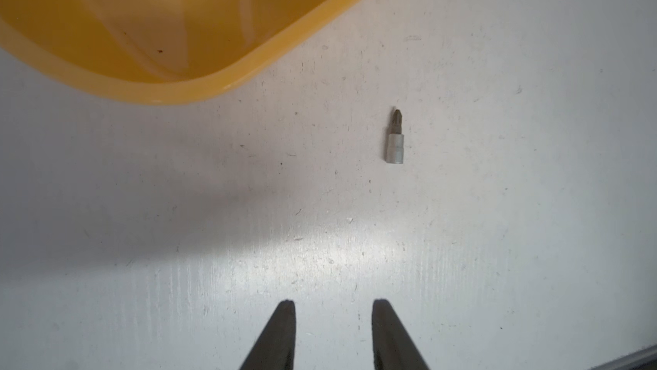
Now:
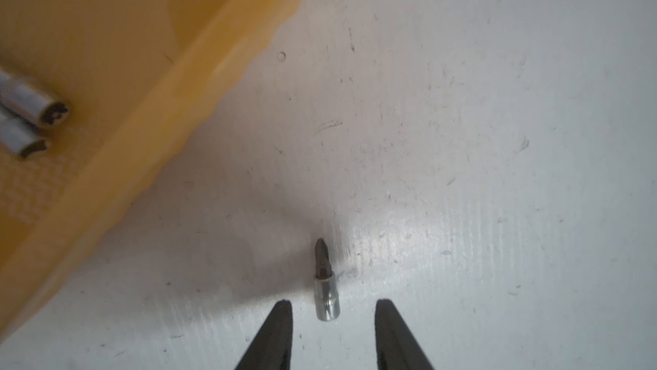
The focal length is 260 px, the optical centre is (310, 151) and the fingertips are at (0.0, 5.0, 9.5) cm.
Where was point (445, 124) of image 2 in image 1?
[477, 61]
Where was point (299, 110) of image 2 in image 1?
[398, 22]
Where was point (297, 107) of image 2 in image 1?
[397, 20]
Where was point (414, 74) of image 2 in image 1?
[464, 23]
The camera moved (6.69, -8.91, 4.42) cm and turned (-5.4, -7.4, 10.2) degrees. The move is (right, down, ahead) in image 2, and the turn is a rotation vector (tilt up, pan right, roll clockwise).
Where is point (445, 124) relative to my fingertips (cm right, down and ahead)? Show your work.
Same point in image 1: (477, 61)
Lens distortion: small
With the camera's turn undone = (477, 61) rotated by (5.4, 7.4, -10.2) degrees = (514, -14)
Parallax in y = -14 - 124 = -138 px
Pixels from centre = -14 - 151 = -165 px
Depth = (focal length * move down - pixels from centre * move ahead) / parallax = (260 * (-8.91) - (-165) * 4.42) / (-138) = (-2316.6 - (-729.3)) / (-138) = -1587.3 / (-138) = 11.5 cm
Right of the camera = (x - centre x) * depth / focal length = (445 - 310) * 11.5 / 260 = 6.0 cm
Down from the camera = (y - centre y) * depth / focal length = (124 - 151) * 11.5 / 260 = -1.2 cm
Offset = (right, down, depth) - fingertips = (6.0, -1.2, 11.5) - (0.0, 5.0, 9.5) = (6.0, -6.2, 2.0) cm
Would the fingertips close on that exact spot? no
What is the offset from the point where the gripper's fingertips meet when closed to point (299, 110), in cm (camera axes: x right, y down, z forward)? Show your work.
Same point in image 1: (398, 22)
Lens distortion: small
With the camera's turn undone = (398, 22) rotated by (5.4, 7.4, -10.2) degrees = (414, -36)
Parallax in y = -36 - 110 = -146 px
Pixels from centre = -36 - 151 = -187 px
Depth = (focal length * move down - pixels from centre * move ahead) / parallax = (260 * (-8.91) - (-187) * 4.42) / (-146) = (-2316.6 - (-826.54)) / (-146) = -1490.06 / (-146) = 10.2 cm
Right of the camera = (x - centre x) * depth / focal length = (299 - 310) * 10.2 / 260 = -0.4 cm
Down from the camera = (y - centre y) * depth / focal length = (110 - 151) * 10.2 / 260 = -1.6 cm
Offset = (right, down, depth) - fingertips = (-0.4, -1.6, 10.2) - (0.0, 5.0, 9.5) = (-0.4, -6.6, 0.7) cm
Would the fingertips close on that exact spot? no
